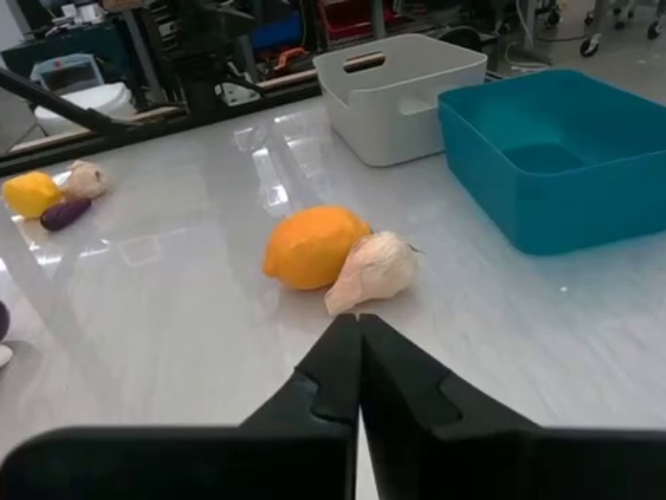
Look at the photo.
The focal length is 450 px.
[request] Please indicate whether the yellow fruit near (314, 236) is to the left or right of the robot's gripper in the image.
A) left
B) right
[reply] A
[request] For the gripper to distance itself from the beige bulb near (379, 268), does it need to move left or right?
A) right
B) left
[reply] B
